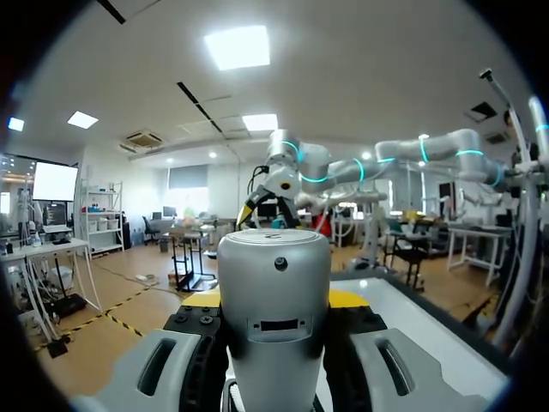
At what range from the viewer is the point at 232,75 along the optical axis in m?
1.69

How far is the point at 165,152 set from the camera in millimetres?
3726

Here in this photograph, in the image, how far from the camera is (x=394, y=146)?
1.865ft

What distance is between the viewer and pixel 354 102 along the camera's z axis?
7.321 ft

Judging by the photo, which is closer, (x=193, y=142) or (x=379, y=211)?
(x=379, y=211)

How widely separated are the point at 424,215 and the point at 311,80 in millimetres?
3728

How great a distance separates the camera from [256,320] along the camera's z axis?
6.6cm

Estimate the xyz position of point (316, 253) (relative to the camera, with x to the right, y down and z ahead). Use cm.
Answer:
(1.6, 1.7, 7.3)

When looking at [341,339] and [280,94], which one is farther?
[280,94]

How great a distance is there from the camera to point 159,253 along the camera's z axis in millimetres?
3523

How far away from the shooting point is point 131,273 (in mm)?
2113

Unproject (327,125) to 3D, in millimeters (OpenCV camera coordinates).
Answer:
(935, -1655, 3133)

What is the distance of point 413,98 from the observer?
1.71 m

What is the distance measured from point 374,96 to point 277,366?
2931 mm

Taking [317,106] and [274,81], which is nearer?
[274,81]

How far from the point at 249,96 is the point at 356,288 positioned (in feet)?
8.73

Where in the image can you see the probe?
(274, 318)
